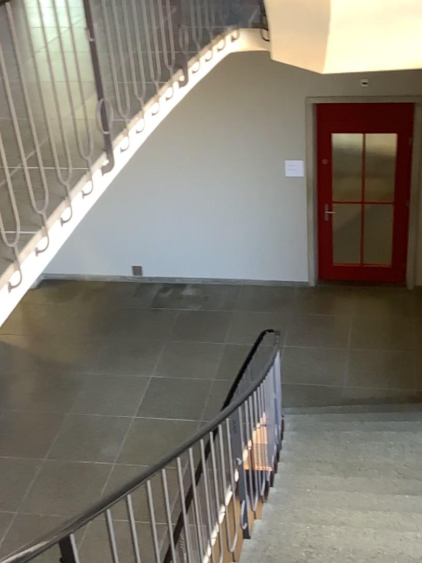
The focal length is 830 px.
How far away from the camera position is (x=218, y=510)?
149 inches

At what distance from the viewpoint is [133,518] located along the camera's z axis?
2.72 meters

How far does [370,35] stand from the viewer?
15.8 ft

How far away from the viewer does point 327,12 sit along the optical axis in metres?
4.38

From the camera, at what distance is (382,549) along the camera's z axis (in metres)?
4.20
